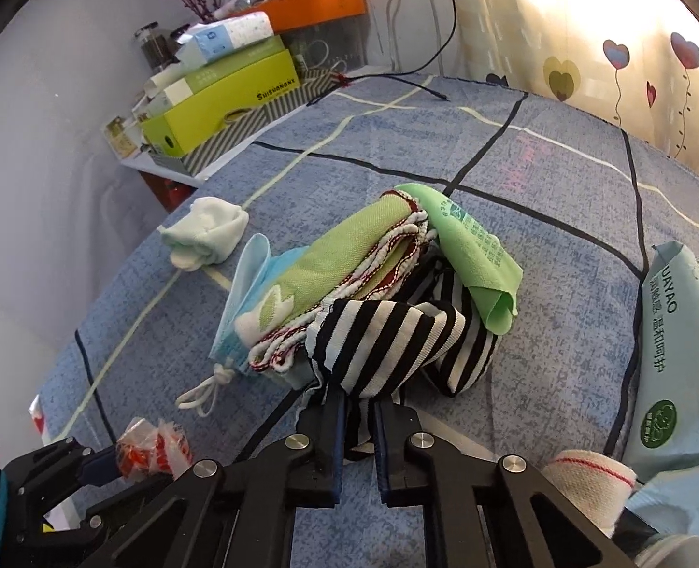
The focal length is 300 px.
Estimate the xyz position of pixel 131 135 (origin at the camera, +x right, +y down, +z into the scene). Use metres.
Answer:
(-0.661, -0.468, 0.639)

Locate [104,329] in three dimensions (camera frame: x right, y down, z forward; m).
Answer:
(-0.246, 0.039, 0.219)

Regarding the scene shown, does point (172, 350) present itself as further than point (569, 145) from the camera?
No

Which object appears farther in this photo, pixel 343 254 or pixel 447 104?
pixel 447 104

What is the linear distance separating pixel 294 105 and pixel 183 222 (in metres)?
0.34

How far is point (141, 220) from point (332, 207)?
98.0cm

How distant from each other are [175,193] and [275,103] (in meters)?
0.61

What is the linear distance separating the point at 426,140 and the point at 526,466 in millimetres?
284

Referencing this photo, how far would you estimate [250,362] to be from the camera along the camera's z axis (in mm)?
113

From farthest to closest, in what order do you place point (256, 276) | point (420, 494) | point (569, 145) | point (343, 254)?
point (569, 145), point (256, 276), point (343, 254), point (420, 494)

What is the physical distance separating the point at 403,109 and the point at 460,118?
7.3 cm

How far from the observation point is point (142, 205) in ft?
2.76

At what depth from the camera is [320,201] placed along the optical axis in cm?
23.8

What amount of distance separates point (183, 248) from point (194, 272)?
33 millimetres

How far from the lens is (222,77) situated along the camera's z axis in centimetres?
35.9

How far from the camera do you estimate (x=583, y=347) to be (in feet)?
0.41

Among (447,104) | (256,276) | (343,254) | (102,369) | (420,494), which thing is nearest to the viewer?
(420,494)

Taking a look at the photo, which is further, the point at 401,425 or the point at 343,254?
the point at 343,254

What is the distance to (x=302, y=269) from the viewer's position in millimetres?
131

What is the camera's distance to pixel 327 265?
130 millimetres

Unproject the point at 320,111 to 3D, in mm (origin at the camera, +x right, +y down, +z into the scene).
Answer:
(-41, -240, 361)

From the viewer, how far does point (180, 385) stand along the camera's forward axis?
0.17 meters

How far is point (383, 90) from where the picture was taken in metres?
0.38
